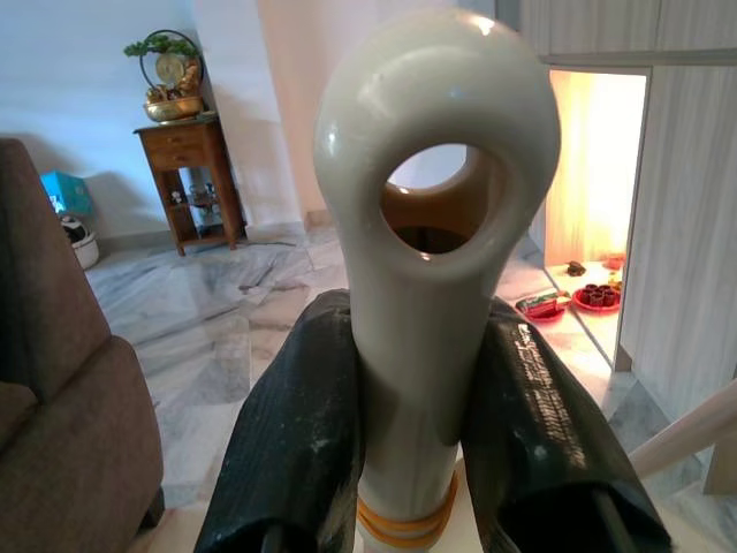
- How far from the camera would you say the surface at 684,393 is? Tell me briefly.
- 36.6 inches from the camera.
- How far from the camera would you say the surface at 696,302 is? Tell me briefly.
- 33.9 inches from the camera.
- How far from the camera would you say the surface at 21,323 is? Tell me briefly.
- 29.4 inches from the camera.
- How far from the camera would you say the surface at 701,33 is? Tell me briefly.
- 31.0 inches from the camera.
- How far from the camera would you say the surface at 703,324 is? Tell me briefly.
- 33.3 inches from the camera.
